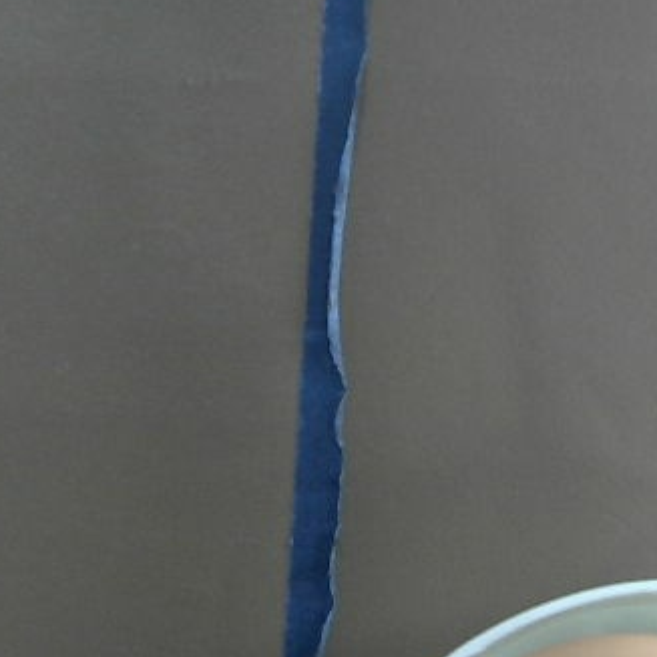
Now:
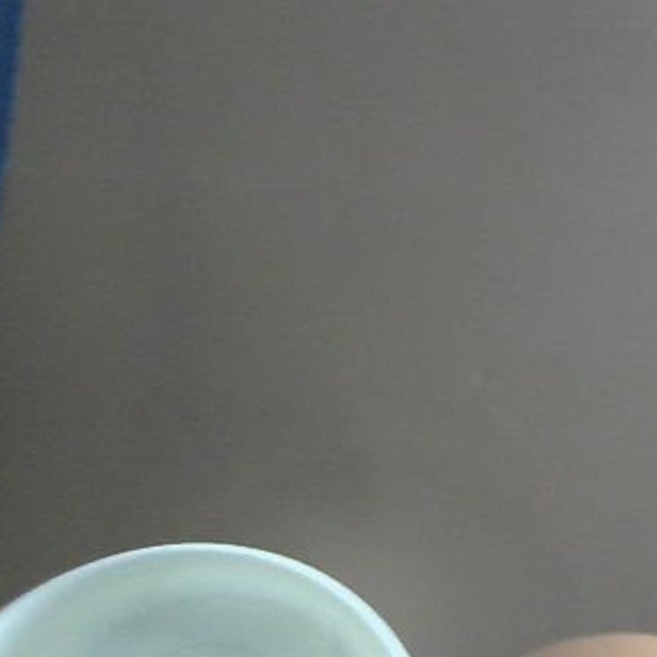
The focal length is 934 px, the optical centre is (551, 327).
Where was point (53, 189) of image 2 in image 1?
[424, 85]
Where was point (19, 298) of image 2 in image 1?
[390, 225]
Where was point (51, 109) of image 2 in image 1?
out of view
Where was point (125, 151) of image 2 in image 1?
[509, 31]
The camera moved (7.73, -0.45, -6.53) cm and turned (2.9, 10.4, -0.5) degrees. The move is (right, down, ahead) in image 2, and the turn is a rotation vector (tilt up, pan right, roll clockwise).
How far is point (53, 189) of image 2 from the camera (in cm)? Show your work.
In image 1: (424, 85)
Lens distortion: small
With the camera's turn undone = (424, 85) rotated by (-2.9, -10.4, 0.5) degrees = (250, 124)
Disparity in x = 250 - 53 = 197 px
Pixels from centre = 250 - 551 = -301 px
Depth = (focal length * move right - pixels from centre * move ahead) / disparity = (934 * 7.73 - (-301) * (-6.53)) / 197 = (7219.82 - 1965.53) / 197 = 5254.29 / 197 = 26.7 cm
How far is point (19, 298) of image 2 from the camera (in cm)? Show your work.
In image 1: (390, 225)
Lens distortion: small
With the camera's turn undone = (390, 225) rotated by (-2.9, -10.4, 0.5) degrees = (210, 267)
Disparity in x = 210 - 19 = 191 px
Pixels from centre = 210 - 551 = -341 px
Depth = (focal length * move right - pixels from centre * move ahead) / disparity = (934 * 7.73 - (-341) * (-6.53)) / 191 = (7219.82 - 2226.73) / 191 = 4993.09 / 191 = 26.1 cm
